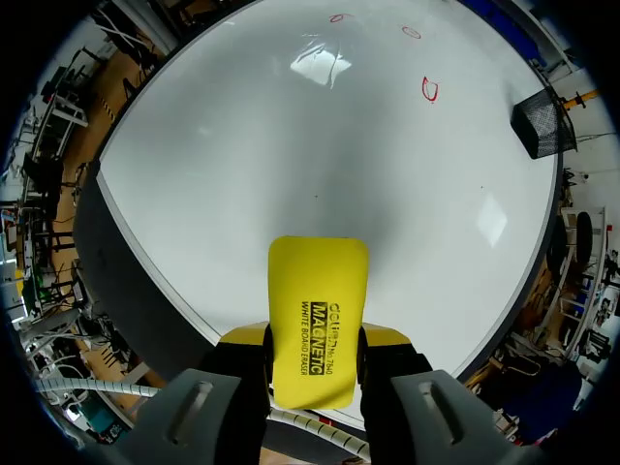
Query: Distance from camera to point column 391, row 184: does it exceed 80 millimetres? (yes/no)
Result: yes
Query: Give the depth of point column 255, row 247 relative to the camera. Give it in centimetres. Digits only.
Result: 16.4
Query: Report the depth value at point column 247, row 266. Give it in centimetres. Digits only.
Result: 16.5
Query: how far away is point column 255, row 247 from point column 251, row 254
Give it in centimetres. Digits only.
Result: 0.7
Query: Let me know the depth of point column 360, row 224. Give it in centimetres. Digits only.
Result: 16.3
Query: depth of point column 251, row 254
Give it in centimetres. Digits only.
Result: 16.5
